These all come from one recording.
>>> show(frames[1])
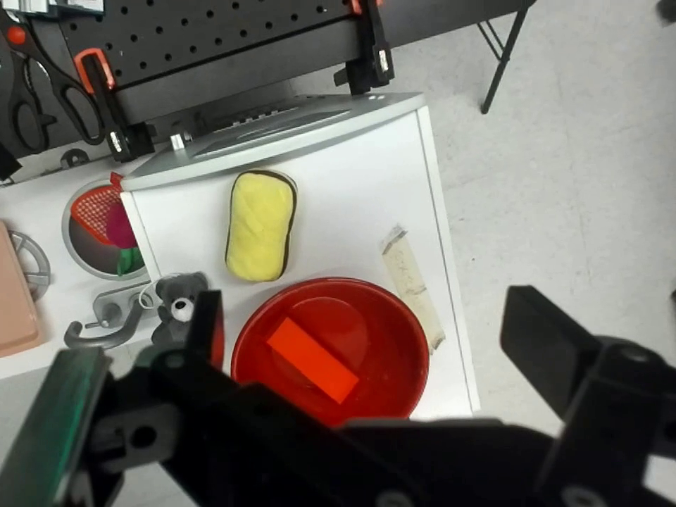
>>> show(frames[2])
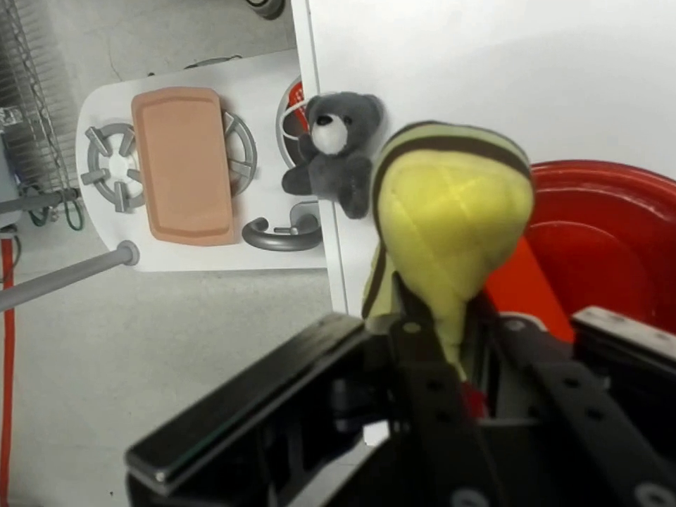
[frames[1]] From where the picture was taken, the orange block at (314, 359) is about 44.5 cm away.
